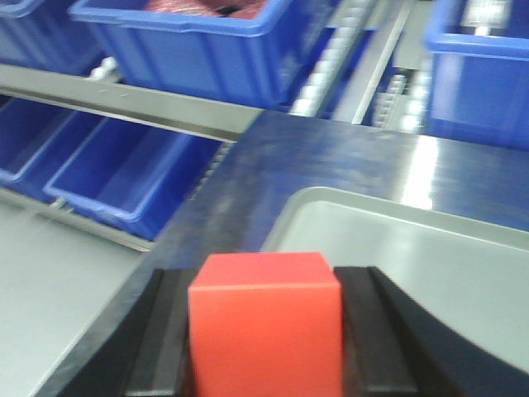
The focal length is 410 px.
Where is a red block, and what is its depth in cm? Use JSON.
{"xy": [264, 323], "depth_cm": 9.3}
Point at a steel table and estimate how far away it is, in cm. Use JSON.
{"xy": [273, 165], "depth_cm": 49.2}
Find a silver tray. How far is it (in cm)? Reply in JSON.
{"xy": [430, 265], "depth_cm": 36.5}
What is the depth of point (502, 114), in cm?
43.9
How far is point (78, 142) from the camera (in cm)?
137.3
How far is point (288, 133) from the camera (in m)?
0.532
